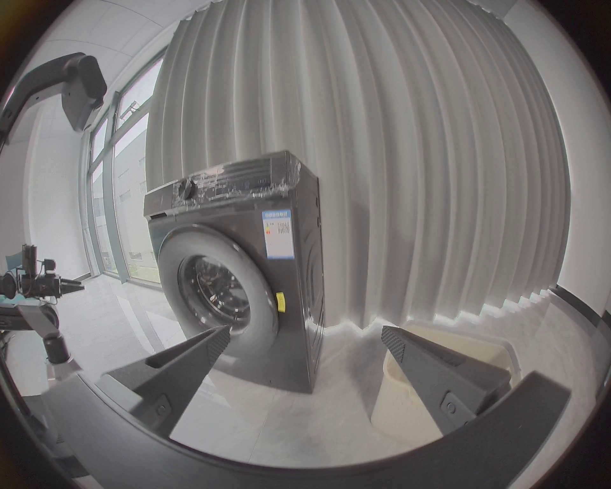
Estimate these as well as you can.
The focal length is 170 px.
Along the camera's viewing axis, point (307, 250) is 45.4 cm out.
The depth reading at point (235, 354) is 53.0 cm.
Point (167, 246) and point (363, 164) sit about 82.2 cm from each other.
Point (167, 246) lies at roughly 45.0 cm from the camera.
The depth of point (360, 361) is 66.3 cm.
